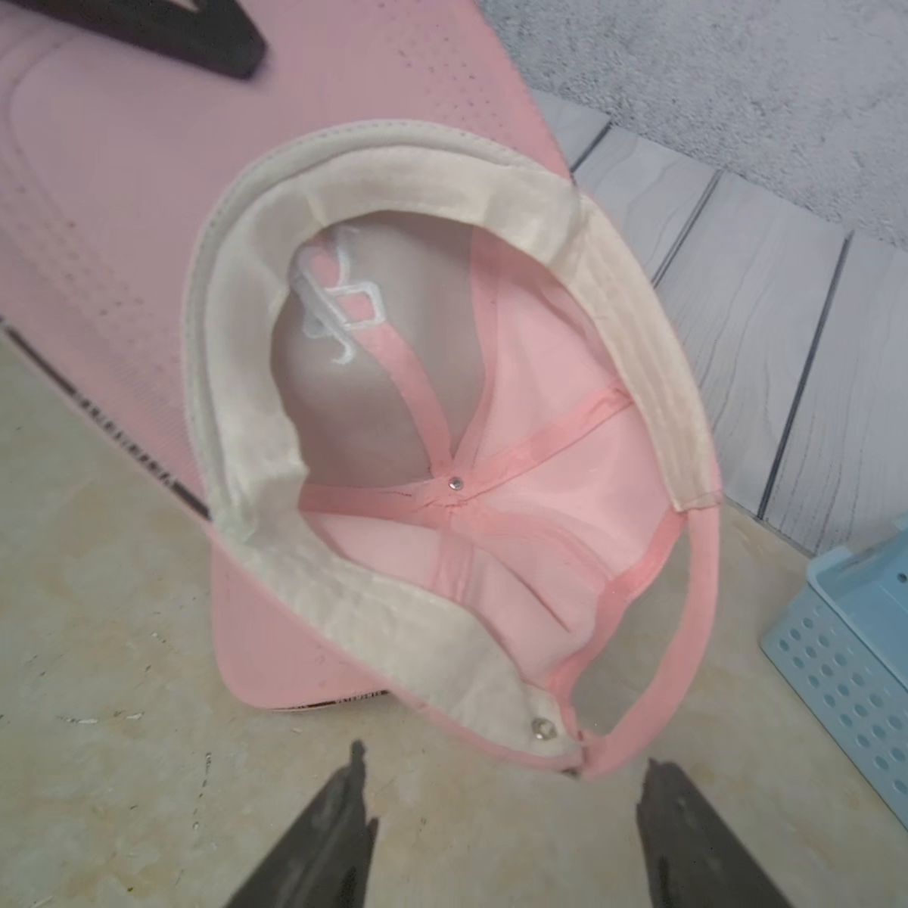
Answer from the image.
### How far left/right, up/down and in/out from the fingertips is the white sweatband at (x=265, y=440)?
Left: 0.069m, then up: 0.035m, then forward: 0.069m

